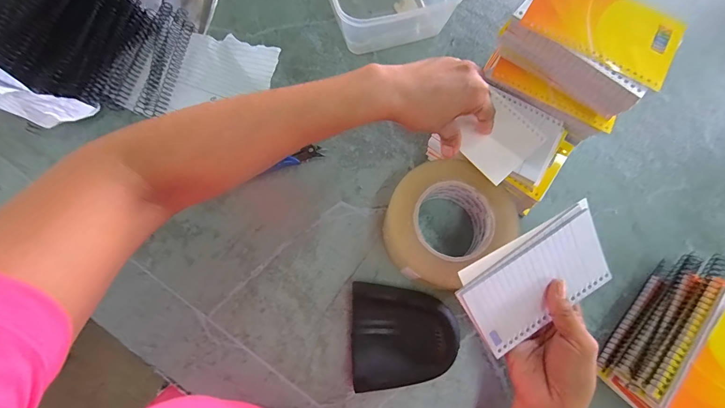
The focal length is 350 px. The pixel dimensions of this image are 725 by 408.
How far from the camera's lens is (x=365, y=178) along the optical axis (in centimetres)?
40.9

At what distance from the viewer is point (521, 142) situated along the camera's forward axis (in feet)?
1.18

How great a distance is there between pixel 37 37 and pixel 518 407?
629mm

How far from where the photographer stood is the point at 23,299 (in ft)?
0.51

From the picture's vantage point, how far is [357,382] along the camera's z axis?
12.92 inches

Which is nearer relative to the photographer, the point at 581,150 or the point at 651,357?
the point at 651,357

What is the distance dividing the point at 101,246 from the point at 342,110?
17.7 centimetres

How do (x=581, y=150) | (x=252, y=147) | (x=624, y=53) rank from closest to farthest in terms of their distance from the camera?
1. (x=252, y=147)
2. (x=624, y=53)
3. (x=581, y=150)

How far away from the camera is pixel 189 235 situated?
1.253ft

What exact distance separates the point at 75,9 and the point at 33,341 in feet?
1.45

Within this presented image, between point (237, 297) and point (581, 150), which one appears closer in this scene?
point (237, 297)

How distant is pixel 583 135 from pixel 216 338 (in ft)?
1.44

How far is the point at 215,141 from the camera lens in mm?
235

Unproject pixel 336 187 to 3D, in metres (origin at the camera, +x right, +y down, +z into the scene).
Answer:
(-0.030, -0.018, 0.402)

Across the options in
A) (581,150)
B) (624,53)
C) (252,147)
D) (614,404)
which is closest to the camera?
(252,147)

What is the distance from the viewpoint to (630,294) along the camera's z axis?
0.38 m

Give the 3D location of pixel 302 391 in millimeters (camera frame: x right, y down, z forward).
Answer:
(-60, 187, 344)

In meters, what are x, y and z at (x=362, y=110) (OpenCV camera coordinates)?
(0.000, -0.071, 0.267)

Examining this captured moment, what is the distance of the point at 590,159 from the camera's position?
0.43 metres

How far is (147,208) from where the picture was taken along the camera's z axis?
8.98 inches

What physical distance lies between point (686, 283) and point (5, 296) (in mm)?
514

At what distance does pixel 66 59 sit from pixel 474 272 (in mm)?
486

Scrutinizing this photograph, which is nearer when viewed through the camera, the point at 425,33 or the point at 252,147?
the point at 252,147
